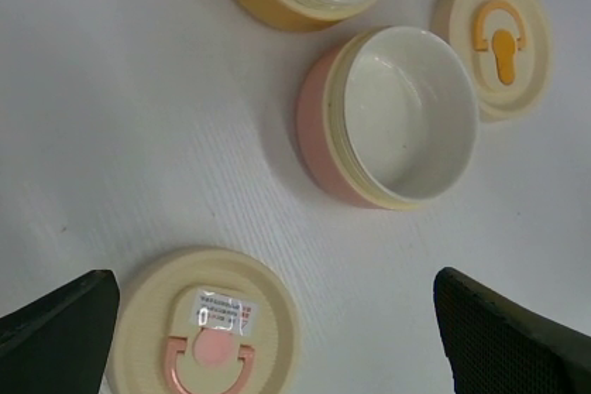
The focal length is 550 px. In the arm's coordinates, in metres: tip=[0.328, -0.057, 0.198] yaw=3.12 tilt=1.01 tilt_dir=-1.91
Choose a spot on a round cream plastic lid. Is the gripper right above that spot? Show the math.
Round cream plastic lid: at (195, 384)
Where the gripper would land: (133, 264)
Error right in the picture ≈ 0.033 m
Error up in the picture ≈ -0.068 m
Picture right, in the arm's axes = (cos(yaw), sin(yaw)) = (cos(3.12), sin(3.12)) = (-1.000, 0.022)
Picture up, in the arm's axes = (-sin(yaw), cos(yaw)) = (-0.022, -1.000)
Move = error right * picture right + error up * picture up = 0.033 * (-1.000, 0.022) + (-0.068) * (-0.022, -1.000) = (-0.032, 0.069) m
Target = tip + move = (0.328, -0.057) + (-0.032, 0.069) = (0.296, 0.012) m
Length of the move = sqrt((-0.032)^2 + 0.069^2) = 0.076 m
Lined up (within 0.02 m)? 0.076 >= 0.02, so no
